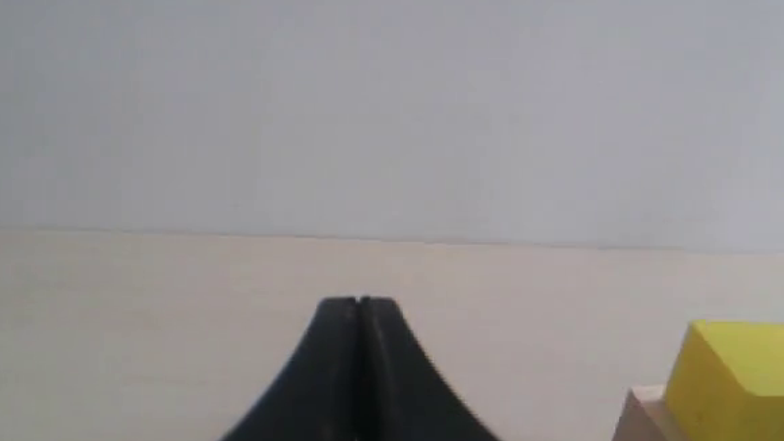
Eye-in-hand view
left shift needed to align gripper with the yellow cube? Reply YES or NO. NO
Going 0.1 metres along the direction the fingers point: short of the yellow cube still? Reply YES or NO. YES
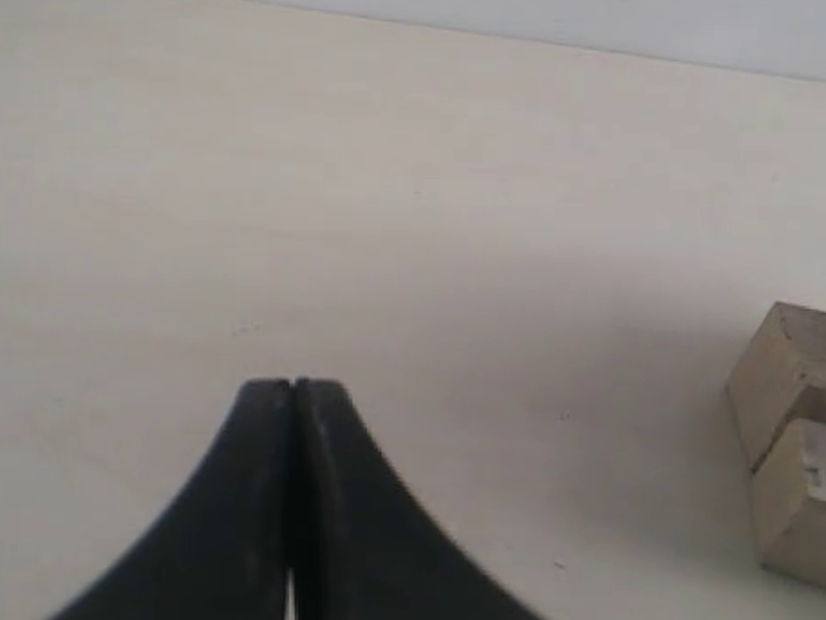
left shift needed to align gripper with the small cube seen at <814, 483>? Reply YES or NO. NO
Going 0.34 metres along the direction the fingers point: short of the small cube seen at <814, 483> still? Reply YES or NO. NO
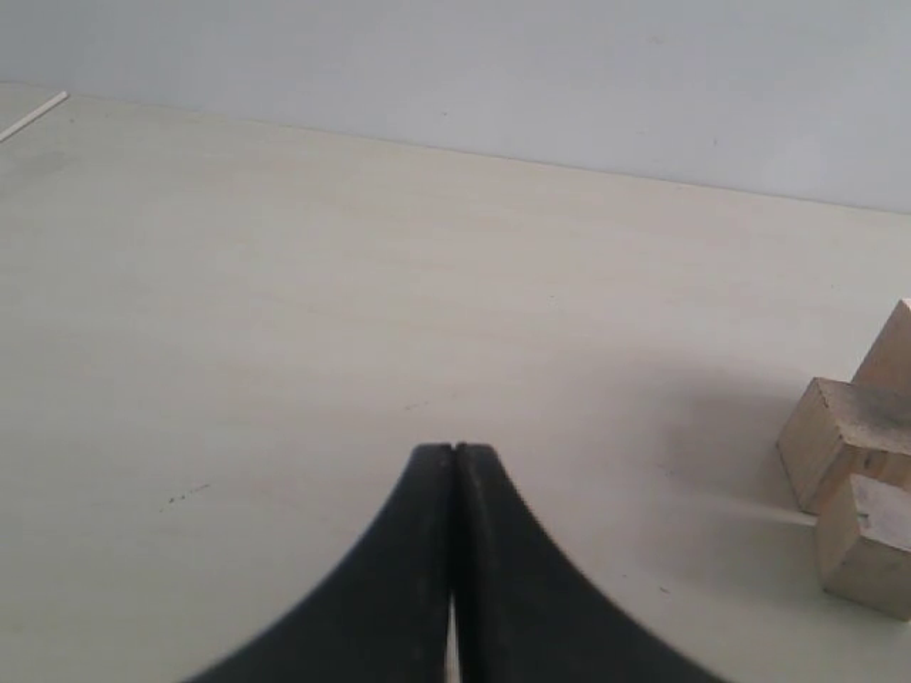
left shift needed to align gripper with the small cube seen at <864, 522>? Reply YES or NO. NO
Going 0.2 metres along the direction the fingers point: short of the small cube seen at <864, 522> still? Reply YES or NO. NO
